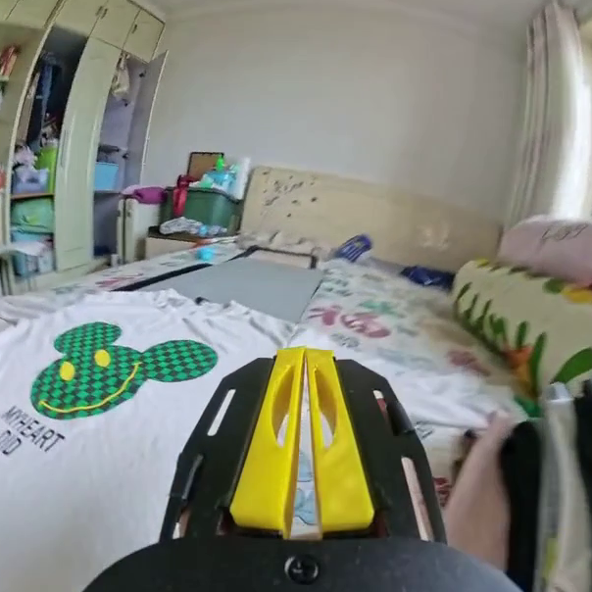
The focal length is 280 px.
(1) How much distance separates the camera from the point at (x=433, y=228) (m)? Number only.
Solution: 2.31
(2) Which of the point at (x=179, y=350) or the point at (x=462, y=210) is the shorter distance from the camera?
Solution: point at (x=179, y=350)
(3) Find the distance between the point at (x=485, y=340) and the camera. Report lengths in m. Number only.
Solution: 0.88
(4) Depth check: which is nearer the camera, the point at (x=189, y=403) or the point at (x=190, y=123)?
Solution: point at (x=189, y=403)
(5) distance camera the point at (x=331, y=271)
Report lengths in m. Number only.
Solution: 1.62
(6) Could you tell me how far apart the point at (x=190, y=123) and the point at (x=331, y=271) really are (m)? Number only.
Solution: 2.34
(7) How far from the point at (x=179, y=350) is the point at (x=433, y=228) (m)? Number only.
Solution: 2.44
